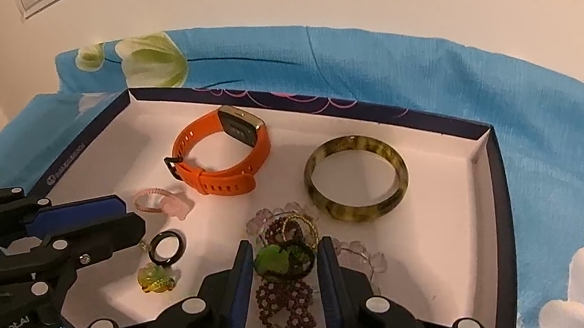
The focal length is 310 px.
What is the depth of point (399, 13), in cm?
21.6
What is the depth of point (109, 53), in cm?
34.6
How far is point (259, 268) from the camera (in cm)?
12.3
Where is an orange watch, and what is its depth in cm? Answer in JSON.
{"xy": [236, 181], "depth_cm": 17.5}
